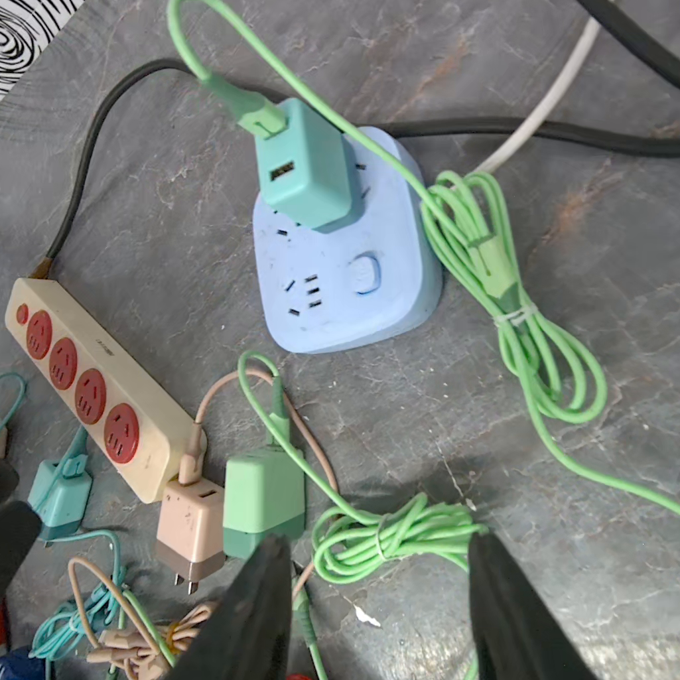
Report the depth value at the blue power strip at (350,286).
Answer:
217 millimetres
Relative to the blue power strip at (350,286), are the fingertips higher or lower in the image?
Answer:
lower
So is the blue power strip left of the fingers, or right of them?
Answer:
left
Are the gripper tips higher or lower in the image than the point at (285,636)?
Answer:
higher
